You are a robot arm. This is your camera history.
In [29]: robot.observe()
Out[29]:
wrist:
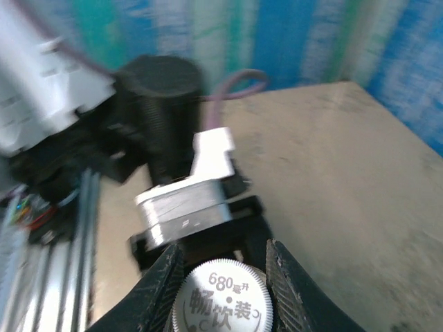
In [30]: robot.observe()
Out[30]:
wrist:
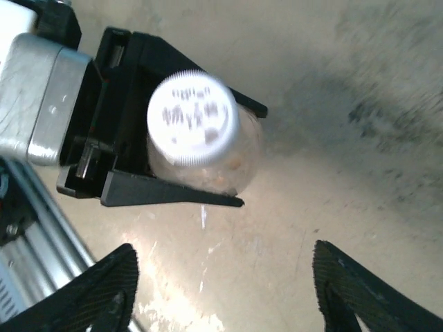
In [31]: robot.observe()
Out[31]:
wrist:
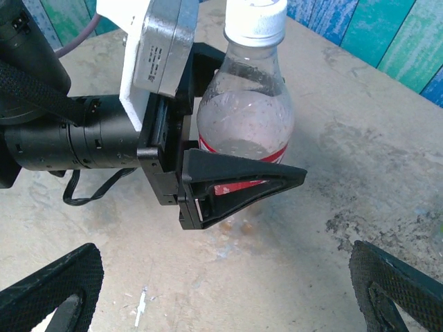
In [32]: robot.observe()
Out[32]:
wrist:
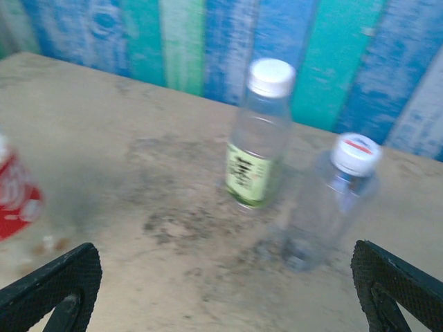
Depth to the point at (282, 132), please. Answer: about 28.1 centimeters
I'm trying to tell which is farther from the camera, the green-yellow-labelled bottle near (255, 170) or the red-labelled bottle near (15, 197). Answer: the green-yellow-labelled bottle
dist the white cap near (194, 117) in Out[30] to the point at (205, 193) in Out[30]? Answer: about 7.9 centimeters
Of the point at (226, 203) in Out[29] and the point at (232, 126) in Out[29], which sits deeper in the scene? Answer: the point at (232, 126) in Out[29]
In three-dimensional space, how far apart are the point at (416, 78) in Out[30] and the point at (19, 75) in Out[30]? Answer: about 42.9 centimeters
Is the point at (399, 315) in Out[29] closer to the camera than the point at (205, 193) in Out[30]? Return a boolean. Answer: false
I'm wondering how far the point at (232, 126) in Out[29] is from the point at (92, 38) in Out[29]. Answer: about 37.0 centimeters
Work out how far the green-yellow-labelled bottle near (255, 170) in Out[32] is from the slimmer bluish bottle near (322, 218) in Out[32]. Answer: about 9.0 centimeters
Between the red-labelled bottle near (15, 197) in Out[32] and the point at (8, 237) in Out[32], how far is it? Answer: about 3.8 centimeters
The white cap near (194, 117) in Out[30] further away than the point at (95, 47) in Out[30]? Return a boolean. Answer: false
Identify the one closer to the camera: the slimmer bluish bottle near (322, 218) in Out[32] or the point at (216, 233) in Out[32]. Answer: the slimmer bluish bottle near (322, 218) in Out[32]
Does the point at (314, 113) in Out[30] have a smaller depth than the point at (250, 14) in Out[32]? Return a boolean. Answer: true
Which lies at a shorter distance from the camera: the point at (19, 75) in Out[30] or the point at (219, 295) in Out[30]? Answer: the point at (19, 75) in Out[30]
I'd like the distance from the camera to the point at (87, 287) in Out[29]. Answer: about 38.7 centimeters
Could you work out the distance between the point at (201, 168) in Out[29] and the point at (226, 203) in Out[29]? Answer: about 2.6 centimeters
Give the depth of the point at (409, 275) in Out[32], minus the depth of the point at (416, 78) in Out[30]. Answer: -28.7 centimeters
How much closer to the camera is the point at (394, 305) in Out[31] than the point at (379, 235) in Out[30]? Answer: 23.0 centimeters
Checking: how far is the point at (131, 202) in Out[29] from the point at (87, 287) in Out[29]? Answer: about 15.2 centimeters
